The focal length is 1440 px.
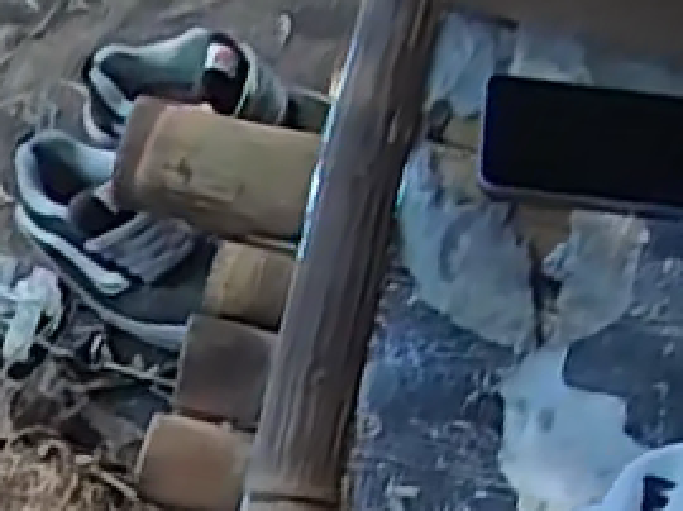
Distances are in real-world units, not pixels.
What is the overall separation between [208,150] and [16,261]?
583 millimetres

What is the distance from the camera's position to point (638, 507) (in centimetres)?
48.3

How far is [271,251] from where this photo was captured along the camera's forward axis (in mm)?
752

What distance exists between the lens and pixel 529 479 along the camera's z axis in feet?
2.261

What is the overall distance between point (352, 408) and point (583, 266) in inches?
5.59

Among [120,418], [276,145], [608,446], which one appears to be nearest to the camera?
[608,446]

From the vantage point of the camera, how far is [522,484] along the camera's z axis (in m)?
0.689

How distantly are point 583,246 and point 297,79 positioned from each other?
68.2 cm

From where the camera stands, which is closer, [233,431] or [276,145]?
[233,431]

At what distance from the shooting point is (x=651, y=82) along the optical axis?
76.8cm

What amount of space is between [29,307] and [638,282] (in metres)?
0.670

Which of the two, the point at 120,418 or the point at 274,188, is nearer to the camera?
the point at 274,188

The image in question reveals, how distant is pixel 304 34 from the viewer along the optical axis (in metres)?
1.464

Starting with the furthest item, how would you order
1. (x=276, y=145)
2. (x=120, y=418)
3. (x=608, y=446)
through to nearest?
(x=120, y=418), (x=276, y=145), (x=608, y=446)

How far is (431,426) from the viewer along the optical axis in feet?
2.287

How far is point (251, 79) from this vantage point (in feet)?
4.403

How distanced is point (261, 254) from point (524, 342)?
0.460ft

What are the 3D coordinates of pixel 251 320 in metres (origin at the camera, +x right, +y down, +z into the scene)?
(-0.046, 0.033, 0.728)

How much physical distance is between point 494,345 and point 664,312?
0.295 feet

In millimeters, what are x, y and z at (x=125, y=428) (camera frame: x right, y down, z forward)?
(-179, 143, 1181)

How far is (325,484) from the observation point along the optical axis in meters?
0.678

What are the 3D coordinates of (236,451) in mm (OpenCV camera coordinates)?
(-51, 96, 696)

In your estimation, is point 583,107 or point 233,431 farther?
point 583,107
